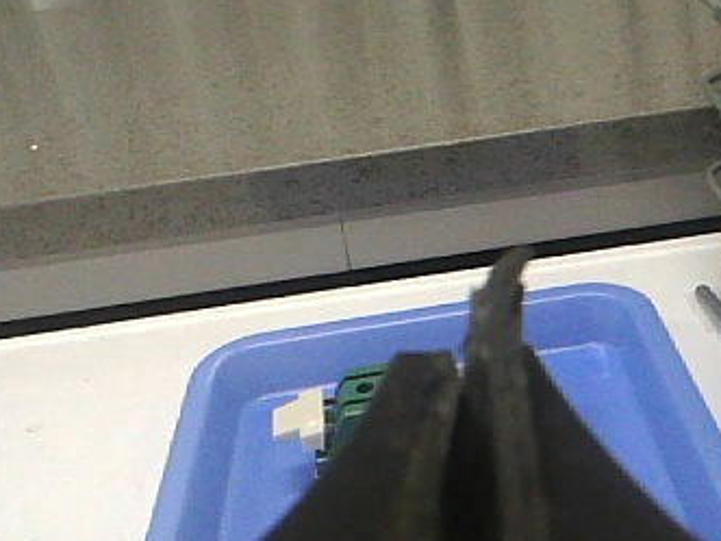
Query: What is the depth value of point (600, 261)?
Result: 714 mm
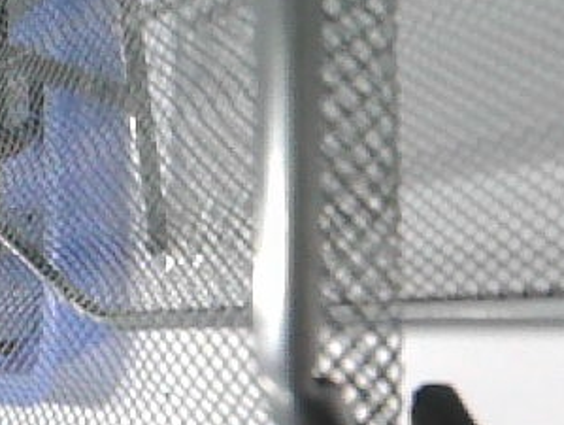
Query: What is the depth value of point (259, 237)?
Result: 77 mm
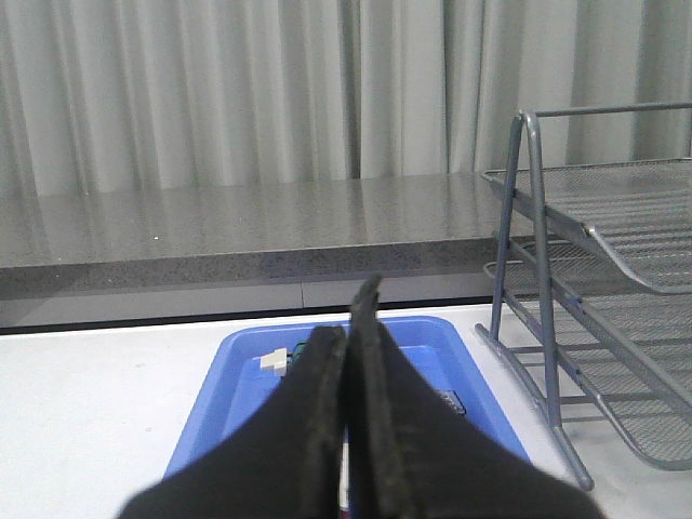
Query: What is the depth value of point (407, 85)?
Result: 1220 mm
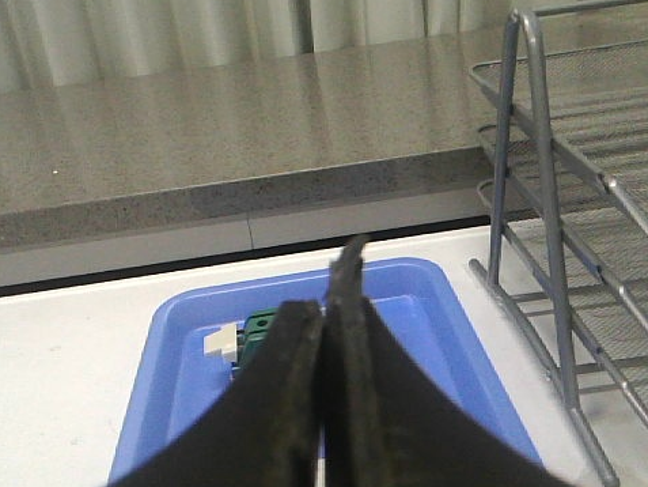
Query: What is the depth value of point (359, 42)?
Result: 1226 mm
